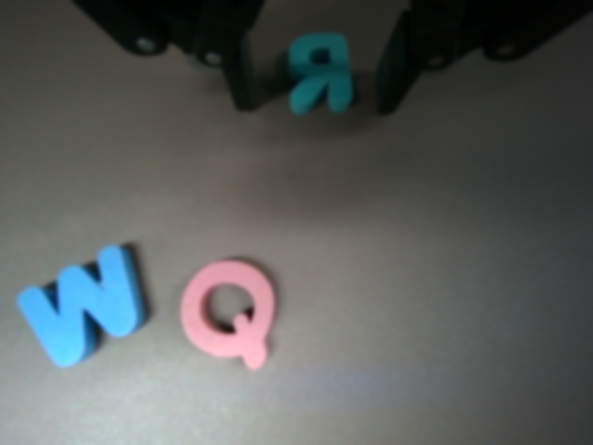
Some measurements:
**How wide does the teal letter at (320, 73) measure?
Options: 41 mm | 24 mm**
24 mm

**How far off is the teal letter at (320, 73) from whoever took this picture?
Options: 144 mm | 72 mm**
144 mm

